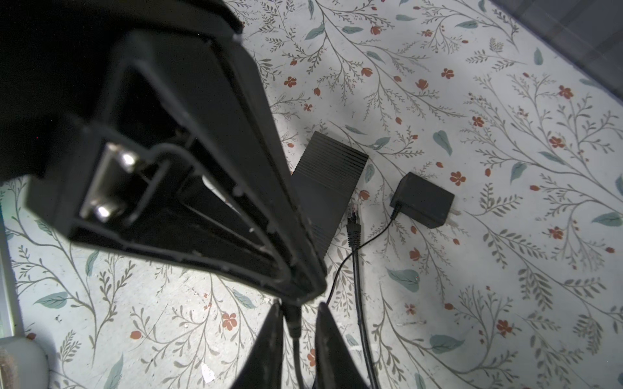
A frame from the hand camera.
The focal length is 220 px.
the spot at pixel [513, 110] distance from viewpoint ... 27.6 cm
farther of the spot at pixel [95, 176] and the spot at pixel [495, 251] ... the spot at pixel [495, 251]
the spot at pixel [428, 222] depth value ... 22.5 cm
the spot at pixel [495, 251] to the spot at pixel [303, 338] straight line ... 21.4 cm
the spot at pixel [303, 338] z-depth ... 20.9 cm
proximity winner the spot at pixel [517, 45] vs the spot at pixel [112, 342] ... the spot at pixel [112, 342]
